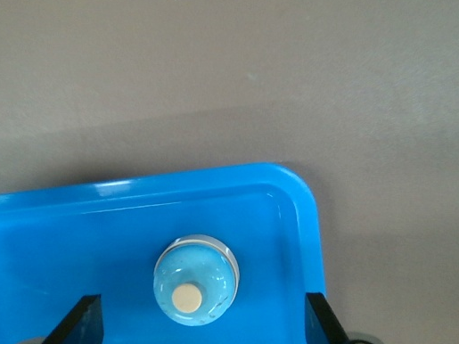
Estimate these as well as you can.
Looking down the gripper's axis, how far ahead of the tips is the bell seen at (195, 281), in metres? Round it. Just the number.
0.07
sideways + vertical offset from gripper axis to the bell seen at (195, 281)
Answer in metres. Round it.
0.01 left; 0.02 down
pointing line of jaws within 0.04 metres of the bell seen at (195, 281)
yes
